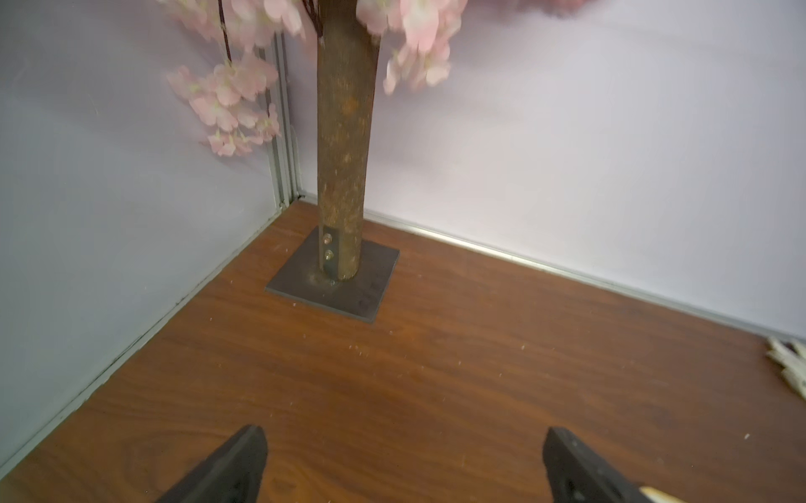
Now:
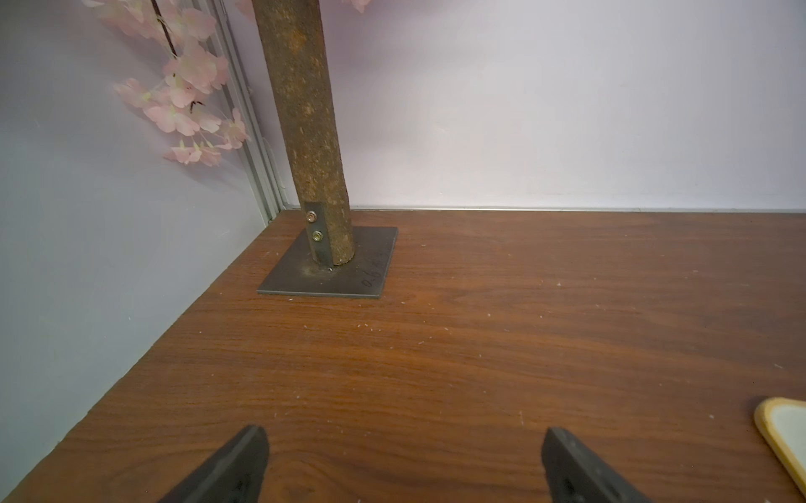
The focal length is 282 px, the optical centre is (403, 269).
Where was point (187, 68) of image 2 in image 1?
[240, 78]
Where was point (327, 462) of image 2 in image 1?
[309, 466]
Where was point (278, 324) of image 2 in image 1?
[281, 328]
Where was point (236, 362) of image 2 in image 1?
[241, 357]
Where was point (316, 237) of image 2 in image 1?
[328, 255]
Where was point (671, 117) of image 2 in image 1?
[657, 219]
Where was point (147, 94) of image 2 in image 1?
[196, 85]
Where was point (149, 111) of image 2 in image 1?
[194, 102]
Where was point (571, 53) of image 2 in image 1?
[588, 142]
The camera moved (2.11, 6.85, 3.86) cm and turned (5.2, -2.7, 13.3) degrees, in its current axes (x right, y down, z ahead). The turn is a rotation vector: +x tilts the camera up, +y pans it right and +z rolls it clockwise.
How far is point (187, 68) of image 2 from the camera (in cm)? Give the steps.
Same point in image 1: (240, 78)
Lens distortion: small, but non-square pixels can throw off triangulation
Depth by eye ≈ 27.9 cm
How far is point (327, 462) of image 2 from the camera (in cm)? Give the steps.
Same point in image 1: (309, 466)
Lens distortion: small, but non-square pixels can throw off triangulation
Depth by eye ≈ 18.0 cm
